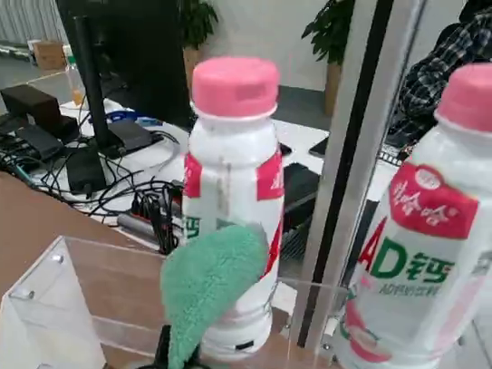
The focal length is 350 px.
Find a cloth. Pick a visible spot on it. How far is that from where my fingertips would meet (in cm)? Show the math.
Where the fingertips would meet: at (184, 342), depth ≈ 15.6 cm
Cloth: at (207, 273), depth ≈ 14.6 cm
Forward = object depth - fingertip depth = 14.6 - 15.6 = -1.0 cm
Right of the fingertips ≈ 1.0 cm
Down from the fingertips ≈ -3.2 cm
Straight-line distance = √(forward² + right² + down²) = √((-1.0)² + 1.0² + (-3.2)²) = 3.5 cm
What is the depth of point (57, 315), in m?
0.27
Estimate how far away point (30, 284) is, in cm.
29.2
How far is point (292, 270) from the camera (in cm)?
56.8
